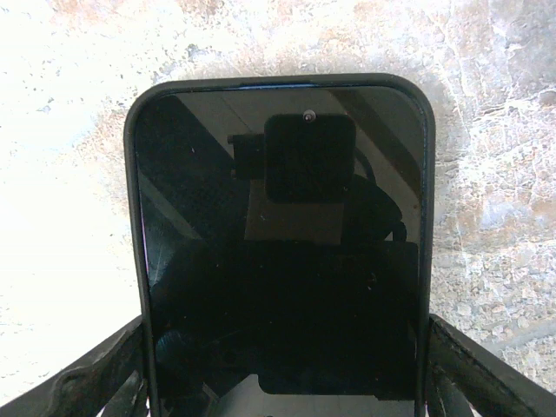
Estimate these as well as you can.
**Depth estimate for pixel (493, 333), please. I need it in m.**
0.098 meters.

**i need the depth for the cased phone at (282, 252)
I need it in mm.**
85 millimeters.

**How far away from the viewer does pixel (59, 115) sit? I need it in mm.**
90 millimeters.

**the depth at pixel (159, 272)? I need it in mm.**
87 millimeters.

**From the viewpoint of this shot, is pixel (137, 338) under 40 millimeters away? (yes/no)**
No.

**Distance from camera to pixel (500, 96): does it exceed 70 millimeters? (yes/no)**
Yes.

